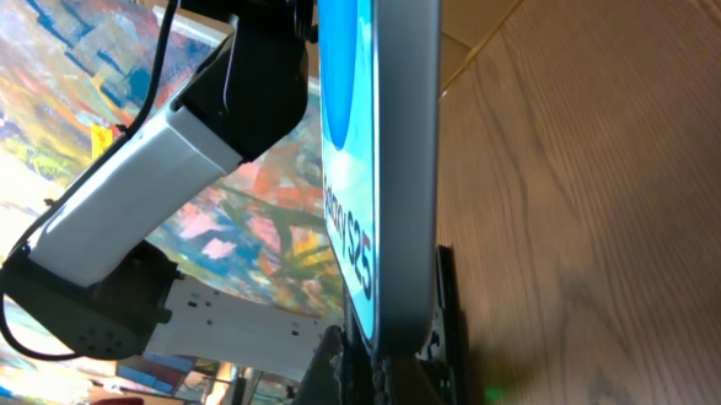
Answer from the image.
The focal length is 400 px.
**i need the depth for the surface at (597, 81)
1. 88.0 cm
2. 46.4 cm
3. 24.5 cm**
2. 46.4 cm

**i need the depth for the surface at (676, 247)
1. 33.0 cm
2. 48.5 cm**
1. 33.0 cm

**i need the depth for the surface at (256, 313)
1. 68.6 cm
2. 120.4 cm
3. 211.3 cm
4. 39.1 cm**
4. 39.1 cm

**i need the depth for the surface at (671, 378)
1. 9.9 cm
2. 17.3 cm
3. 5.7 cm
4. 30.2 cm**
4. 30.2 cm

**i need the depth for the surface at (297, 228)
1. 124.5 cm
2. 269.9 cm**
1. 124.5 cm

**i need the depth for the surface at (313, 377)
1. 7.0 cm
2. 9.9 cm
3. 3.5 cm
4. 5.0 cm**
1. 7.0 cm

